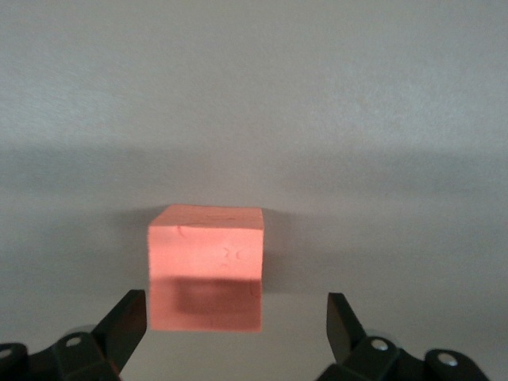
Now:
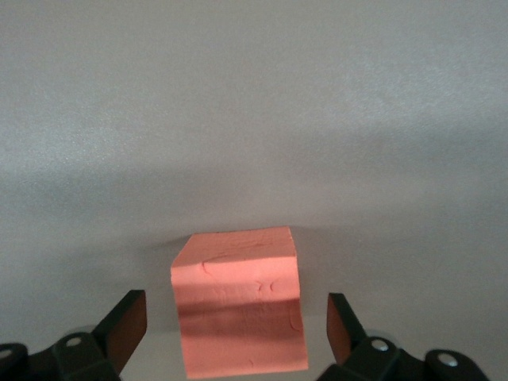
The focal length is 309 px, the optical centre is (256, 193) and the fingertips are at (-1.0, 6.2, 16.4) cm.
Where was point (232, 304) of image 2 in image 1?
[200, 266]
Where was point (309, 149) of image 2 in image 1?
[289, 140]
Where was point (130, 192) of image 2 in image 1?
[118, 158]
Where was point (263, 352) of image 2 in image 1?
[222, 313]
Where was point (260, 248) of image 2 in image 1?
[232, 221]
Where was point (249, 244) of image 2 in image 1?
[223, 217]
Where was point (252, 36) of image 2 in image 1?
[251, 29]
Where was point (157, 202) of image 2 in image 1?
[142, 169]
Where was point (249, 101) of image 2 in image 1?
[240, 89]
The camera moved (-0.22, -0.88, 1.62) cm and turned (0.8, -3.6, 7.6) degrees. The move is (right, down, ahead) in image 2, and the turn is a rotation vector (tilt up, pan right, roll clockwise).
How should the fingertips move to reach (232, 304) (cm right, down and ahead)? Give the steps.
Match in image 1: (200, 266)
Lens distortion: small
Without the rotation = (200, 266) rotated by (-0.8, 3.6, -7.6) degrees = (230, 275)
Parallax in y = 275 − 304 = -29 px
Pixels from centre = 275 − 193 = 82 px
Depth = (focal length × move down − pixels from centre × move ahead) / parallax = (309 × (-0.88) − 82 × 1.62) / (-29) = (-271.92 − 132.84) / (-29) = -404.76 / (-29) = 14.0 cm
Right of the camera = (x − centre x) × depth / focal length = (232 − 256) × 14.0 / 309 = -1.1 cm
Down from the camera = (y − centre y) × depth / focal length = (304 − 193) × 14.0 / 309 = 5.0 cm
Offset = (right, down, depth) − fingertips = (-1.1, 5.0, 14.0) − (-1.0, 6.2, 16.4) = (-0.1, -1.2, -2.4) cm
Between the fingers? maybe
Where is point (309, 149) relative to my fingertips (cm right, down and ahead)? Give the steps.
Match in image 1: (289, 140)
Lens distortion: small
Without the rotation = (289, 140) rotated by (-0.8, 3.6, -7.6) degrees = (302, 139)
Parallax in y = 139 − 149 = -10 px
Pixels from centre = 139 − 193 = -54 px
Depth = (focal length × move down − pixels from centre × move ahead) / parallax = (309 × (-0.88) − (-54) × 1.62) / (-10) = (-271.92 − (-87.48)) / (-10) = -184.44 / (-10) = 18.4 cm
Right of the camera = (x − centre x) × depth / focal length = (309 − 256) × 18.4 / 309 = 3.2 cm
Down from the camera = (y − centre y) × depth / focal length = (149 − 193) × 18.4 / 309 = -2.6 cm
Offset = (right, down, depth) − fingertips = (3.2, -2.6, 18.4) − (-1.0, 6.2, 16.4) = (4.2, -8.8, 2.0) cm
Between the fingers? no
